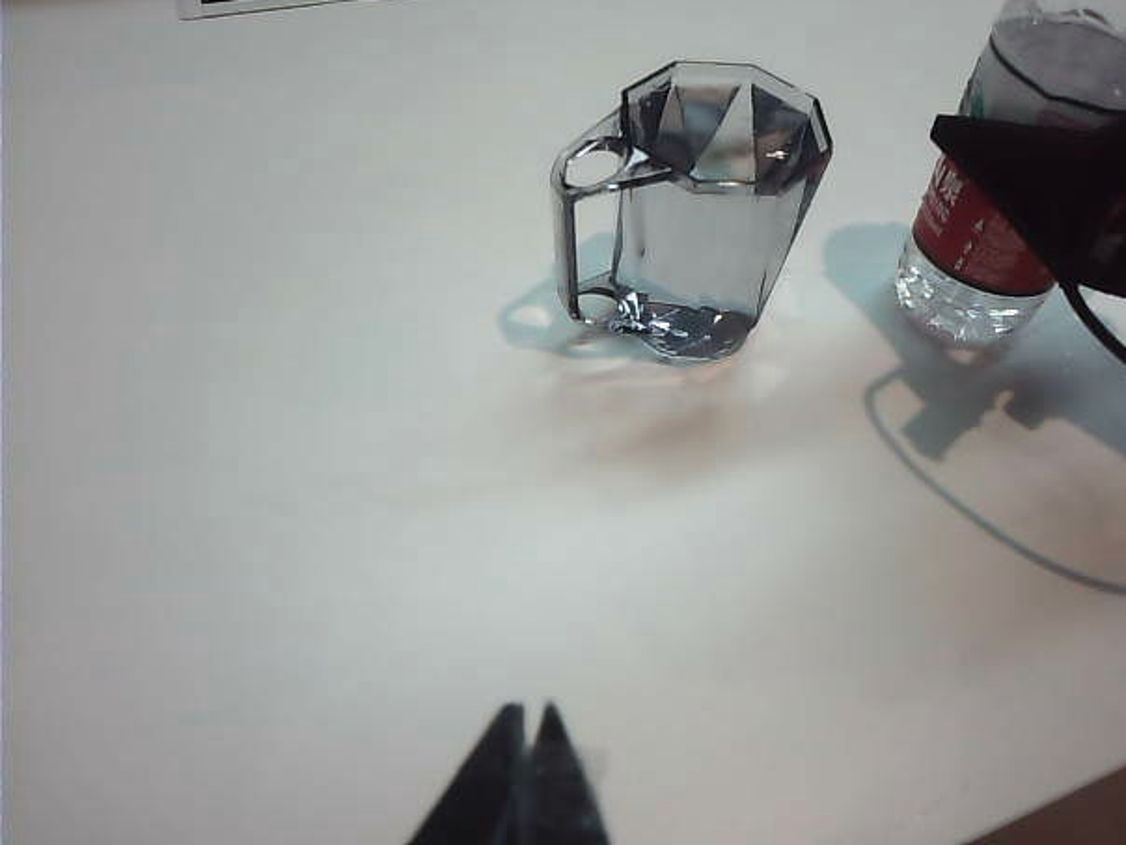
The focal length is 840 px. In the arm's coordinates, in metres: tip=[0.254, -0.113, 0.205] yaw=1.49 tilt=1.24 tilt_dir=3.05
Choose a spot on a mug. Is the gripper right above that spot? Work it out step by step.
Mug: at (718, 211)
Spot straight below the gripper: below the image
Gap right in the image ≈ 0.047 m
Gap up in the image ≈ 0.224 m
Image right, in the arm's axes = (cos(yaw), sin(yaw)) = (cos(1.49), sin(1.49)) = (0.081, 0.997)
Image up, in the arm's axes = (-sin(yaw), cos(yaw)) = (-0.997, 0.081)
Move = gap right * image right + gap up * image up = 0.047 * (0.081, 0.997) + 0.224 * (-0.997, 0.081) = (-0.220, 0.065) m
Target = tip + move = (0.254, -0.113) + (-0.220, 0.065) = (0.034, -0.048) m
Distance to move = sqrt((-0.220)^2 + 0.065^2) = 0.229 m
Lined up (within 0.02 m)? 0.229 >= 0.02, so no
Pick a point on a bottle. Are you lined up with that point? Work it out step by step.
Bottle: at (970, 267)
Spot straight below the gripper: below the image
Gap right in the image ≈ 0.164 m
Gap up in the image ≈ 0.255 m
Image right, in the arm's axes = (cos(yaw), sin(yaw)) = (cos(1.49), sin(1.49)) = (0.081, 0.997)
Image up, in the arm's axes = (-sin(yaw), cos(yaw)) = (-0.997, 0.081)
Move = gap right * image right + gap up * image up = 0.164 * (0.081, 0.997) + 0.255 * (-0.997, 0.081) = (-0.241, 0.184) m
Target = tip + move = (0.254, -0.113) + (-0.241, 0.184) = (0.013, 0.071) m
Distance to move = sqrt((-0.241)^2 + 0.184^2) = 0.303 m
Lined up (within 0.02 m)? 0.303 >= 0.02, so no
